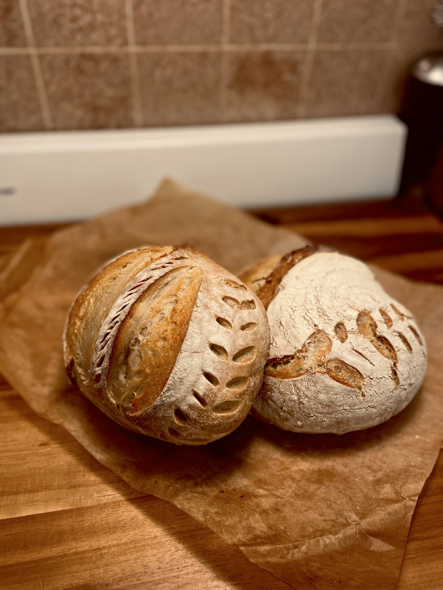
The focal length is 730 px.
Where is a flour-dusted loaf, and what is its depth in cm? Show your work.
Position in the image: (169, 345)
Edge pixels: (80, 294), (256, 393)
Size in pixels = sqrt((256 - 80)^2 + (393 - 294)^2) = 202 px
Actual size ≈ 19.0 cm
Distance = focal length * actual size / size in pixels = 730 * 19.0 / 202 = 68.7 cm
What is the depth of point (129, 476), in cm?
71.7
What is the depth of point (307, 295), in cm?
75.0
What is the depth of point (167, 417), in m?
0.672
